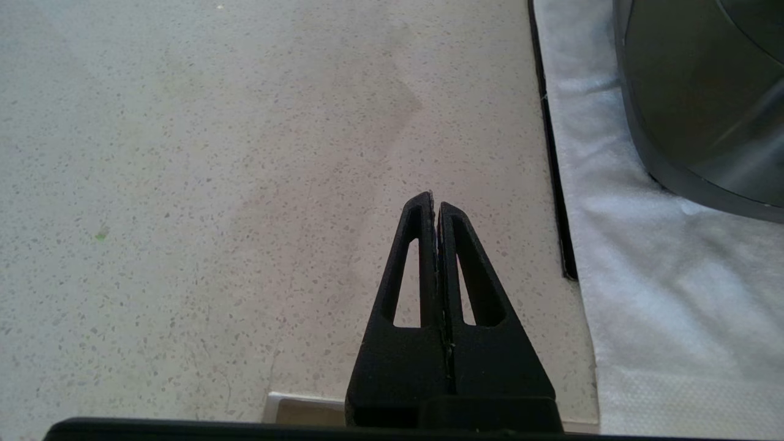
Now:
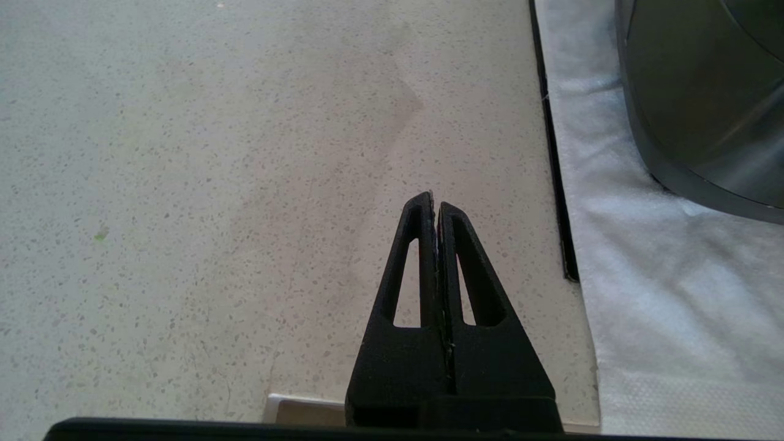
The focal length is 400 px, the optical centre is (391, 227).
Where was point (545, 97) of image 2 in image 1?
[544, 97]
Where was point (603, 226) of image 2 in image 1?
[601, 225]
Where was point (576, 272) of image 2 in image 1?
[575, 271]
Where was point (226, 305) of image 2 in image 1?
[226, 304]
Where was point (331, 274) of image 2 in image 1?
[331, 273]
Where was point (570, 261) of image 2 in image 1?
[569, 260]
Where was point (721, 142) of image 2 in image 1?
[718, 141]
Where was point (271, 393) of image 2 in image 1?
[271, 391]
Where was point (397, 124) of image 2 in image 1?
[397, 124]
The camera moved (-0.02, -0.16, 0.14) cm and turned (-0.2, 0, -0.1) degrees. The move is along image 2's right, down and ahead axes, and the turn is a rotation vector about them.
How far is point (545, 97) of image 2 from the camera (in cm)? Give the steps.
In image 1: (544, 97)
Lens distortion: small
With the camera's turn undone = (544, 97) rotated by (0.2, 0, 0.1) degrees = (544, 96)
Shift in x = 544 − 545 = -1 px, too small to triangulate
Estimated depth ≈ 36.5 cm
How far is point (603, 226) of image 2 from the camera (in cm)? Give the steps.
In image 1: (601, 225)
Lens distortion: small
With the camera's turn undone = (601, 225) rotated by (0.2, 0, 0.1) degrees = (601, 224)
Shift in x = 601 − 603 = -2 px, too small to triangulate
Estimated depth ≈ 30.7 cm
